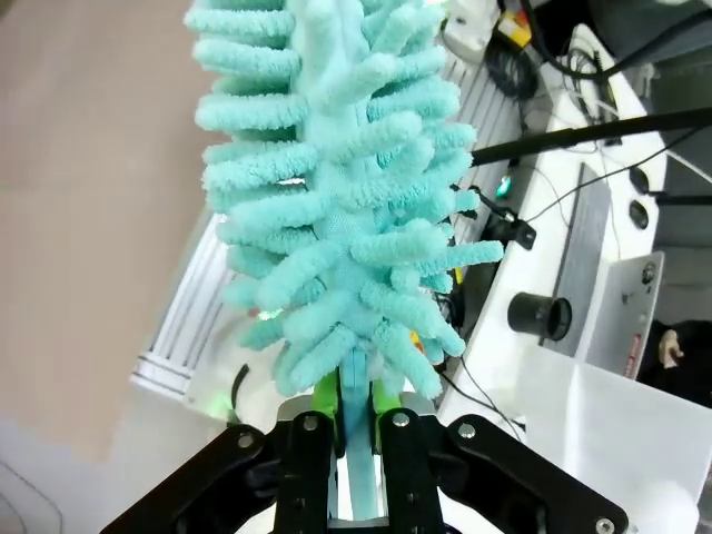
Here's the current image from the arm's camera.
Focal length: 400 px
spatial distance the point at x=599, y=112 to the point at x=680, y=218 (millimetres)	1915
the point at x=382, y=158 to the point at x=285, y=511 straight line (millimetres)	87
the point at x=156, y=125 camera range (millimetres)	430
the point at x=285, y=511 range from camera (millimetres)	77
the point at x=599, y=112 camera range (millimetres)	831
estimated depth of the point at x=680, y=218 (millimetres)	2016
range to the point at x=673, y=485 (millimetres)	359
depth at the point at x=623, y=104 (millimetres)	893
